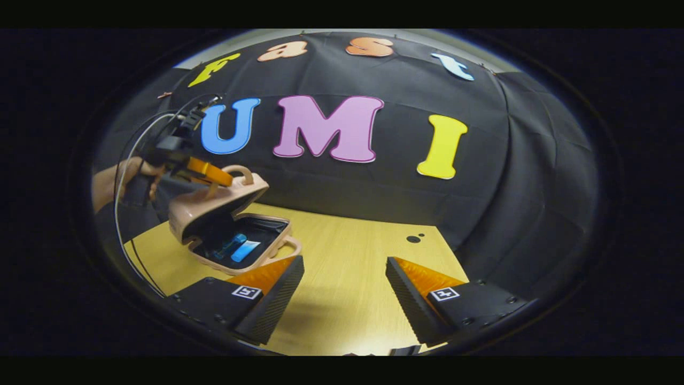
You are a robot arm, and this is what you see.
Give me the depth of the table located at x=342, y=300. In centimeters, please. No need to be exact. Leave out the unit. Answer: 30
What distance separates the surface at x=271, y=93 from the table located at x=342, y=300? In centimeters, please. No need to be exact. Leave out the unit. Answer: 75
Could you estimate how far the surface at x=451, y=196 is from the camera? In centimeters, please. No need to be exact. Leave out the unit. Answer: 55
How far away does the surface at x=269, y=181 sit from the point where this was shot? In centimeters, please. No need to be exact. Leave out the unit. Answer: 61
